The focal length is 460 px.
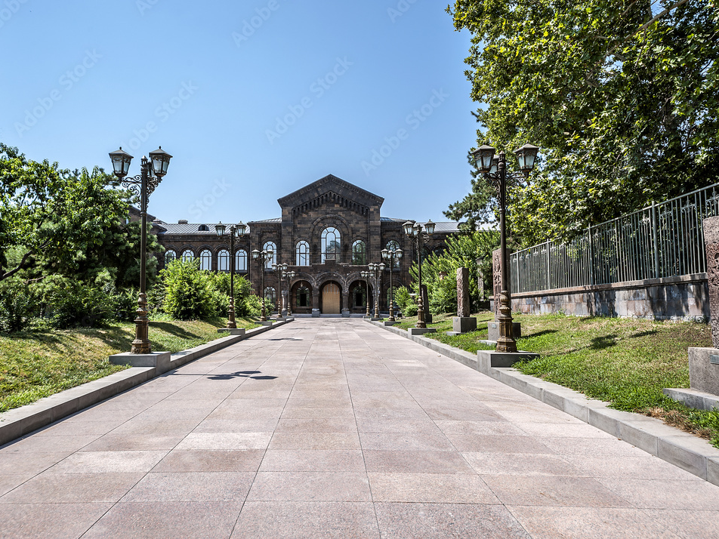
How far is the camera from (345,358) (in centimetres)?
1250

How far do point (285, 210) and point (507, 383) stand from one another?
45.6 meters

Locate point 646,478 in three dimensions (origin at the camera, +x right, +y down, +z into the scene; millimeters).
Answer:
(2488, 1822, 4038)

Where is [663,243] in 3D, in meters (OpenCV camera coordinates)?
(7.32, -0.63, 11.21)

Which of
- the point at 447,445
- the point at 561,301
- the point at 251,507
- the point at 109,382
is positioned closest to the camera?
the point at 251,507

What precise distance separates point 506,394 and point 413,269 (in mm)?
27413

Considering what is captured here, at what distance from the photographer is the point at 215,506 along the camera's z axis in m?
3.33

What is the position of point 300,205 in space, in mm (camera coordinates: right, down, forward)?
(-6661, -7232, 52157)

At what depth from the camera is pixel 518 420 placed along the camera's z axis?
6.04 m

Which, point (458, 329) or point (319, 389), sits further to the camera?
point (458, 329)

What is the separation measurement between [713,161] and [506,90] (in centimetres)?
662

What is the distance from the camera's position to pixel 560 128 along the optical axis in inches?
566

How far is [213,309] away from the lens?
22518mm

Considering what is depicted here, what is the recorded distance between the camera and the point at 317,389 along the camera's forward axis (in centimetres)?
793

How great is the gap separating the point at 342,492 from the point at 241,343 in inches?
570

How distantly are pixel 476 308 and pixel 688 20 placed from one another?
16435 mm

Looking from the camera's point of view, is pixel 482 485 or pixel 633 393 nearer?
pixel 482 485

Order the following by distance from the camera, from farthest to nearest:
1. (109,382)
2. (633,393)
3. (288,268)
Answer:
1. (288,268)
2. (109,382)
3. (633,393)

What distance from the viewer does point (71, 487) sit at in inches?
146

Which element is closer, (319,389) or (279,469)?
(279,469)

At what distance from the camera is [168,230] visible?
188ft

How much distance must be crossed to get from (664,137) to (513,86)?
445 centimetres

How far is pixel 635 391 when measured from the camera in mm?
6268
